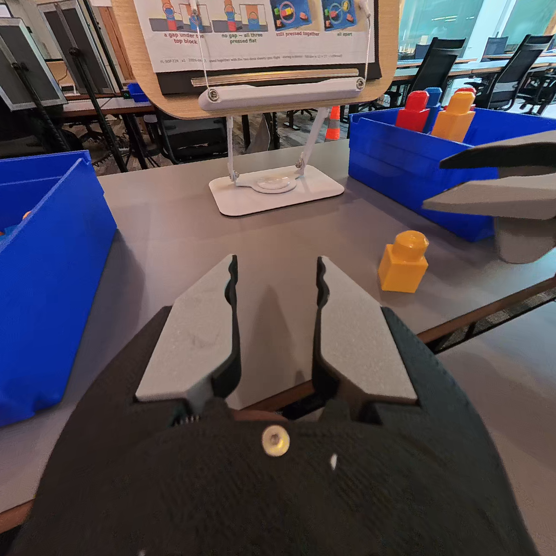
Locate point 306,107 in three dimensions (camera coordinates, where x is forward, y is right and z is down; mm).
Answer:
(318, 39, -232)

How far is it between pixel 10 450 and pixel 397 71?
369.5cm

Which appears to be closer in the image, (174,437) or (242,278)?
(174,437)

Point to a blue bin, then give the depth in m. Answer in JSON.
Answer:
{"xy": [406, 168], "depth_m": 0.340}

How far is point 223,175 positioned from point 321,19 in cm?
28.9

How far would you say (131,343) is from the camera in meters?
0.076

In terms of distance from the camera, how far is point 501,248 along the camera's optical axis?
15.8 centimetres

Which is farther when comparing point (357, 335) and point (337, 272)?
point (337, 272)

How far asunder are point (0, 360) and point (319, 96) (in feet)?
1.273

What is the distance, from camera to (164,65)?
0.252 m

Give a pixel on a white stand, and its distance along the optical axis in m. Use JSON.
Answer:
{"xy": [276, 192], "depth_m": 0.409}

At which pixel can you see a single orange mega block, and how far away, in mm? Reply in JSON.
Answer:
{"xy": [402, 263], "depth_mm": 216}

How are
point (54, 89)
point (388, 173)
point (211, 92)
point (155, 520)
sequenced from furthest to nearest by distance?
1. point (54, 89)
2. point (388, 173)
3. point (211, 92)
4. point (155, 520)

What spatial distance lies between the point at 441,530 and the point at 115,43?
5.133 metres

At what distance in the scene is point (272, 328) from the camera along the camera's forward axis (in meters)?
0.214

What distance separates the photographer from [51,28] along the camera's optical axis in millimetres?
1050

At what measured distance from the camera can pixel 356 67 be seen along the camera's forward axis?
310mm

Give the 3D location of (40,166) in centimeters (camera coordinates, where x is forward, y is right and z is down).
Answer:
(28.6, -29.1, -13.7)

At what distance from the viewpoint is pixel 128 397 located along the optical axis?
0.061 meters

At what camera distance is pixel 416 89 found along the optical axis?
2310 mm

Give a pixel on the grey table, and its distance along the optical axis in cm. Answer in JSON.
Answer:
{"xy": [270, 240], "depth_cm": 31.5}
